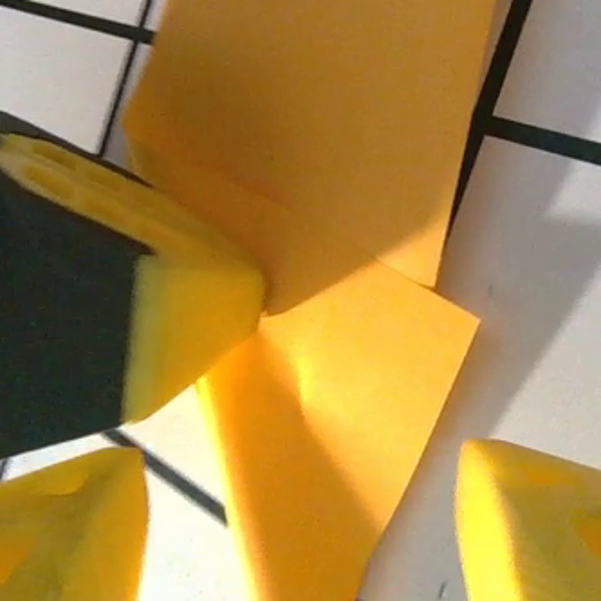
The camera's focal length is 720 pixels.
[request] Check whether the end effector's approach axis comes within 2 cm of the paper @ (338, 11). Format: JSON
[reply] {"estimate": false}
[request] In the approach direction, what's the distance between the fingertips and the paper @ (338, 11)? Give it in cm. Format: JSON
[reply] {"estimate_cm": 9.5}
